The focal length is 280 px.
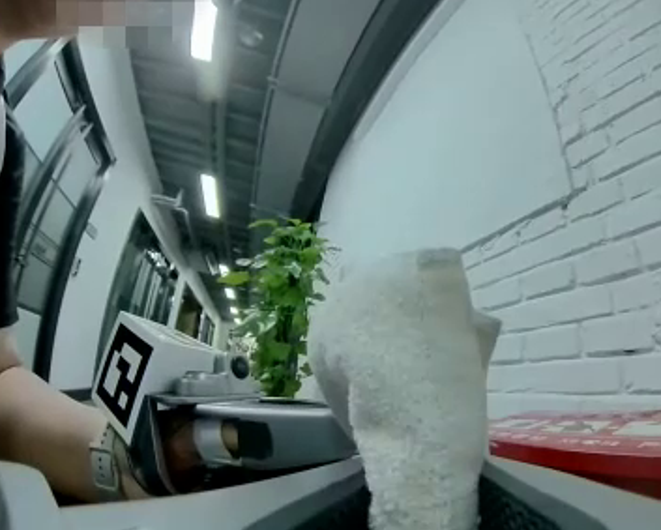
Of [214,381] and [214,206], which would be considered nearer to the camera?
[214,381]

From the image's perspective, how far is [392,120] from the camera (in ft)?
5.651

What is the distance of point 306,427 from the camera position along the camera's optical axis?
130 millimetres

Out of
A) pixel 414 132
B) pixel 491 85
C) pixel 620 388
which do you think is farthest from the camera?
pixel 414 132

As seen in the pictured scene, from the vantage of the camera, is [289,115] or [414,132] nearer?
[414,132]

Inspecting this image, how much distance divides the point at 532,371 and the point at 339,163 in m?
2.997

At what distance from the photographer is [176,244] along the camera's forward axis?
5.207 m

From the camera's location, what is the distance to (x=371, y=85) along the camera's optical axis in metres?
2.355

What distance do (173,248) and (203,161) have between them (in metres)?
1.946

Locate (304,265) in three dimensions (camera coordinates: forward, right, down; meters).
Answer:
(1.476, -0.131, -0.001)

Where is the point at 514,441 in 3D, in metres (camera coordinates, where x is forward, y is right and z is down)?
(0.187, 0.159, 0.161)

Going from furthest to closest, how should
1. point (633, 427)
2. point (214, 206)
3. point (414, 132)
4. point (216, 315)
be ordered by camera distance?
point (216, 315)
point (214, 206)
point (414, 132)
point (633, 427)

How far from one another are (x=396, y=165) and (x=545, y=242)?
3.484 feet

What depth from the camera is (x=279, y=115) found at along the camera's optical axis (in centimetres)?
275.0

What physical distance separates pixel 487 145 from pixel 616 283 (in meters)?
0.566

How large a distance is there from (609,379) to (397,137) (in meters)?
1.518

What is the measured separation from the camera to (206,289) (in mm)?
5642

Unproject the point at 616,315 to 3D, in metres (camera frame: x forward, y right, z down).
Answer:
(0.273, 0.419, 0.060)

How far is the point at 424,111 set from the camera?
49.17 inches

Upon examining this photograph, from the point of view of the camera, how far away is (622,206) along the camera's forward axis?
30.1 cm

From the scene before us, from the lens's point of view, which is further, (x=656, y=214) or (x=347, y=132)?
(x=347, y=132)

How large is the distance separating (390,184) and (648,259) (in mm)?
1250

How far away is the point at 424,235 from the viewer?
3.103ft
